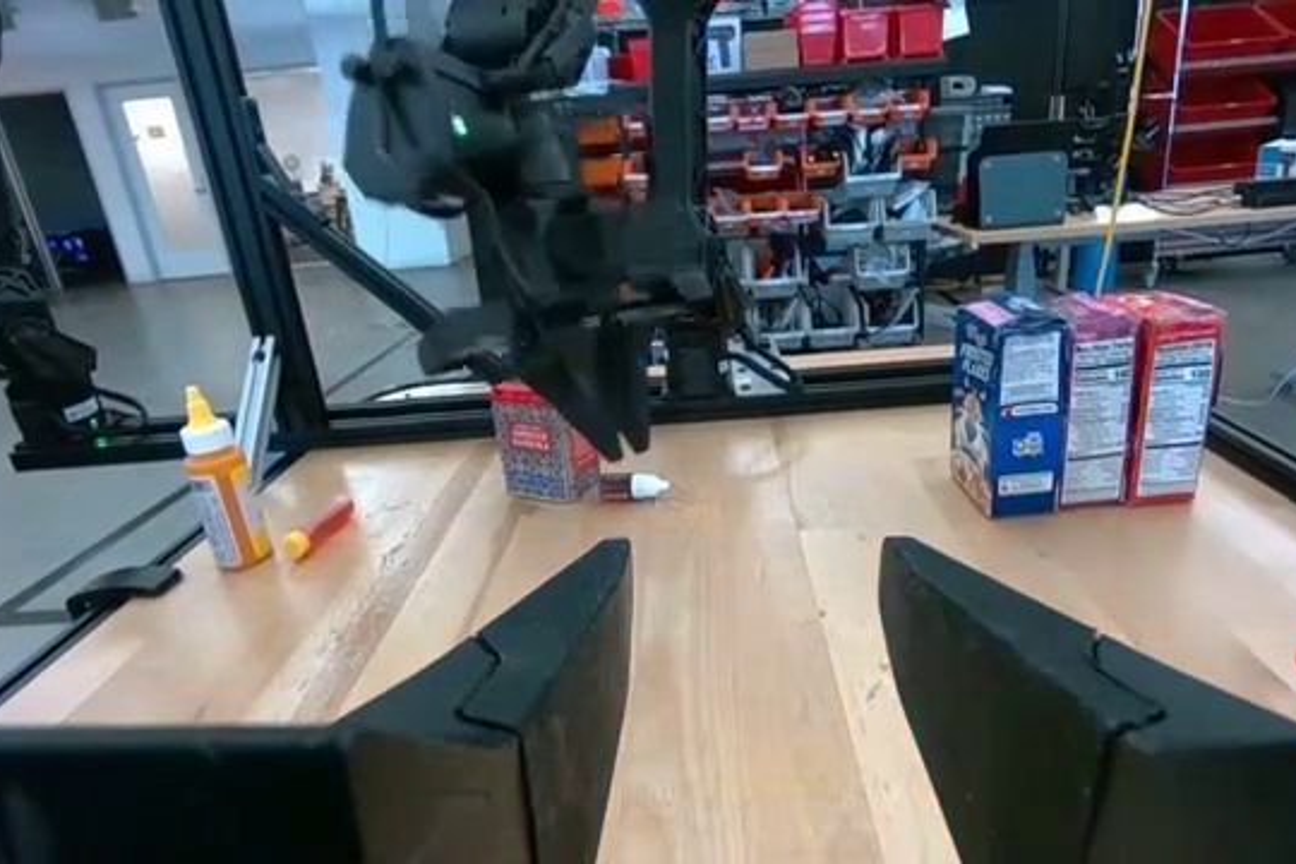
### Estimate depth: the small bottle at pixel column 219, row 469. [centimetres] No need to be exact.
48 cm.

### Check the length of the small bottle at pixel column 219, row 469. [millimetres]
119 mm.

